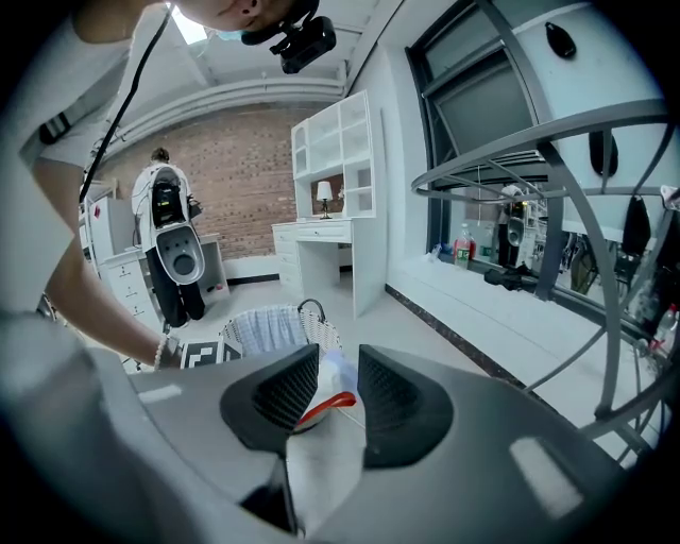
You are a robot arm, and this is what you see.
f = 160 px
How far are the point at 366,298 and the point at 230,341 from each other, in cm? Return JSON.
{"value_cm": 116.2}
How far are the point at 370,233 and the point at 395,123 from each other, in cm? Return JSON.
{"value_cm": 94.9}
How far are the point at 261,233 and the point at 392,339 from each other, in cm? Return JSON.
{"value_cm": 189.1}
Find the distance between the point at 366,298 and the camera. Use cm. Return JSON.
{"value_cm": 127.1}
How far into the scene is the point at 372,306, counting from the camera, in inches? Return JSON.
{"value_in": 52.7}
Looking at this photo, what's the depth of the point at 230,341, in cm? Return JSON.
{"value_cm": 18.7}
